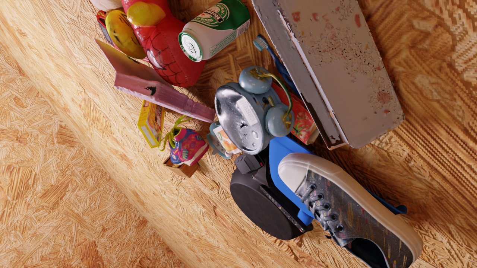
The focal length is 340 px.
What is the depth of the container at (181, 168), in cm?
104.7
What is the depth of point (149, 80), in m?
0.62
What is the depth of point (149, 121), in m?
0.84
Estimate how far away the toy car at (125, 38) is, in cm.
71.5
